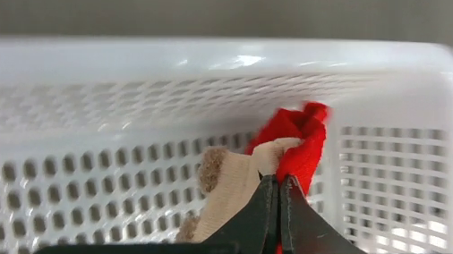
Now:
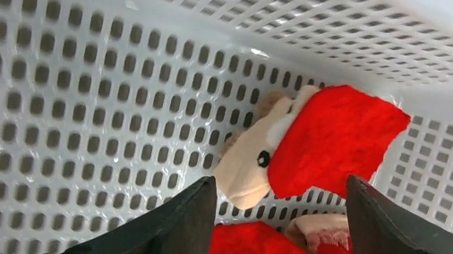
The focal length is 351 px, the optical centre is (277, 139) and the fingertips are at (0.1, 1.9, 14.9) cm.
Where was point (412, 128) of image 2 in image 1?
[344, 139]
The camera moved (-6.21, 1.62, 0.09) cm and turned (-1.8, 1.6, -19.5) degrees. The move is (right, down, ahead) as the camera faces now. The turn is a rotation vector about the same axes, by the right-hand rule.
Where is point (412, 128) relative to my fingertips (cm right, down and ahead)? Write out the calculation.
Match in image 1: (344, 139)
Lens distortion: small
With the camera's turn undone = (344, 139) rotated by (1.8, -1.6, 19.5) degrees = (332, 149)
Disparity in x = 332 - 412 = -80 px
Pixels from centre = 332 - 277 = 55 px
Depth = (focal length * move right - pixels from centre * move ahead) / disparity = (351 * (-6.21) - 55 * 0.09) / (-80) = (-2179.71 - 4.95) / (-80) = -2184.66 / (-80) = 27.3 cm
Right of the camera = (x - centre x) * depth / focal length = (412 - 277) * 27.3 / 351 = 10.5 cm
Down from the camera = (y - centre y) * depth / focal length = (128 - 139) * 27.3 / 351 = -0.9 cm
Offset = (right, down, depth) - fingertips = (10.5, -0.9, 27.3) - (0.1, 1.9, 14.9) = (10.4, -2.8, 12.4) cm
If I closed now, would that point be between the fingertips? no
